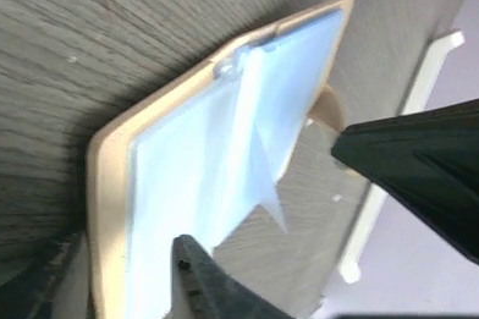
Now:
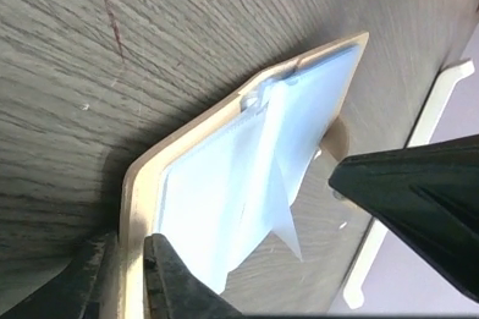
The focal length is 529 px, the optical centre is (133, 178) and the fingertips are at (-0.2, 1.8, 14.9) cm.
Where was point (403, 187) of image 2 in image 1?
[406, 154]
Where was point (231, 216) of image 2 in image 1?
[211, 189]
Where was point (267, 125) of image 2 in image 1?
[243, 94]
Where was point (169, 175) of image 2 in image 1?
[137, 146]
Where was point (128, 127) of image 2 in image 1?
[117, 83]
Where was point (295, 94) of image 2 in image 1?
[273, 62]
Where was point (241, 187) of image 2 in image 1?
[219, 159]
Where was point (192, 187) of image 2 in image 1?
[165, 159]
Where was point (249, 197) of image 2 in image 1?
[230, 169]
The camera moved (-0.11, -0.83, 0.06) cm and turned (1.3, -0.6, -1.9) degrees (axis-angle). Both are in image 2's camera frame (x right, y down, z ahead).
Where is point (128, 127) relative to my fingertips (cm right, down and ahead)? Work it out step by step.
In image 1: (117, 83)
Lens distortion: small
Without the rotation = (117, 83) rotated by (-1.3, 0.6, 1.9) degrees = (126, 95)
Disparity in y = 95 - 127 = -32 px
Pixels from centre = 95 - 178 = -83 px
Depth = (focal length * move down - pixels from centre * move ahead) / disparity = (529 * (-0.83) - (-83) * 0.06) / (-32) = (-439.07 - (-4.98)) / (-32) = -434.09 / (-32) = 13.6 cm
Right of the camera = (x - centre x) * depth / focal length = (128 - 133) * 13.6 / 529 = -0.1 cm
Down from the camera = (y - centre y) * depth / focal length = (127 - 178) * 13.6 / 529 = -1.3 cm
Offset = (right, down, depth) - fingertips = (-0.1, -1.3, 13.6) - (-0.2, 1.8, 14.9) = (0.1, -3.1, -1.3) cm
Between the fingers? no
